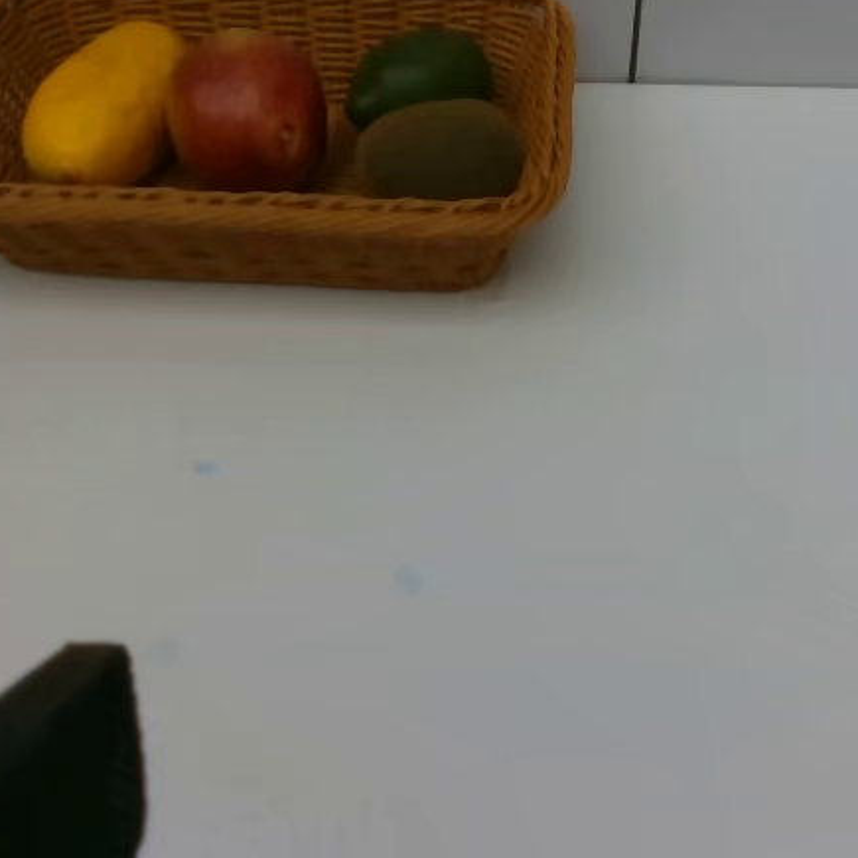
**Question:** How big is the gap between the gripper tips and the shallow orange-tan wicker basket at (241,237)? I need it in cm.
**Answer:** 42.3 cm

